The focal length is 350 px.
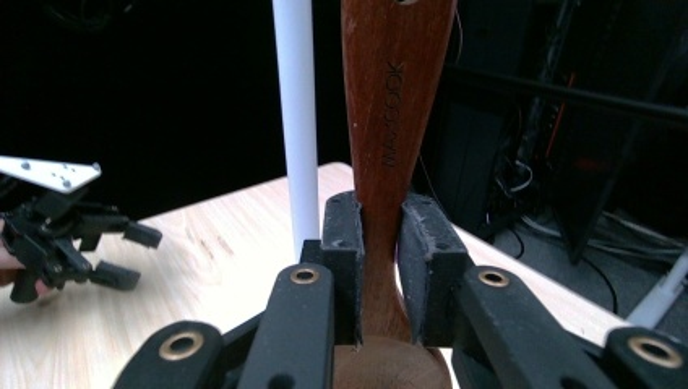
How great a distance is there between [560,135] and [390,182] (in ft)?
5.609

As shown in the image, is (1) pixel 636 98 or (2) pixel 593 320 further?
(1) pixel 636 98

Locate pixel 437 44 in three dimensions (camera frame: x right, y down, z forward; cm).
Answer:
(1.9, -3.0, 7.1)

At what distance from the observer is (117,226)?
1.328ft

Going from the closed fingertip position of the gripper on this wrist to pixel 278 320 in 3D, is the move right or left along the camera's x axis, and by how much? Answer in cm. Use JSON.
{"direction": "left", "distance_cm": 1.9}

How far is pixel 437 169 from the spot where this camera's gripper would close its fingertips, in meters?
1.433

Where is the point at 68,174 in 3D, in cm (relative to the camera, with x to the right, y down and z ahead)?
(-26.0, -1.9, 33.1)

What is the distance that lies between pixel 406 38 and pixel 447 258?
44mm

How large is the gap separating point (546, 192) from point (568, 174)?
0.177 meters

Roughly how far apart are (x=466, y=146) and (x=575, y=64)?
0.635 meters

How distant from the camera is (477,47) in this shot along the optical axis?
3.907 feet

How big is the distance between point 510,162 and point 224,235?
131.0 cm

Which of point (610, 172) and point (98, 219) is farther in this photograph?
point (610, 172)

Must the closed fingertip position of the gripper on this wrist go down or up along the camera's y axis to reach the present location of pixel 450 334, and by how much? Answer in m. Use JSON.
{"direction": "down", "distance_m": 0.024}

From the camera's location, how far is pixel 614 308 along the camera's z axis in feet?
4.005

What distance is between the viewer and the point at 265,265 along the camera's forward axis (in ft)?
1.563

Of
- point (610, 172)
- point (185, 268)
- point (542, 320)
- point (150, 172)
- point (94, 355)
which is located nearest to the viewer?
point (542, 320)

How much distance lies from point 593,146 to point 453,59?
0.580 metres

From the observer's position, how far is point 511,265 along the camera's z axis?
476 mm

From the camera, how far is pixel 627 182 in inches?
66.01

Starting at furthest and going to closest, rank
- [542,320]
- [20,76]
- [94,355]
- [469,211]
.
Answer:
[469,211], [20,76], [94,355], [542,320]

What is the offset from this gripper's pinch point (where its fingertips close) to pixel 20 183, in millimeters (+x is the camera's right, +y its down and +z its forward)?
(-304, -16, 207)

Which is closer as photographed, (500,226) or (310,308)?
(310,308)

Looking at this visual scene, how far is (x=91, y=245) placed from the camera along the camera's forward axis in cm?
40.5

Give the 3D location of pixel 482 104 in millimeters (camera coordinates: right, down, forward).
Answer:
(484, -312, 1223)

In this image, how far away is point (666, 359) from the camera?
0.170 feet

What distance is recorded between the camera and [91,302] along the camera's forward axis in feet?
1.378
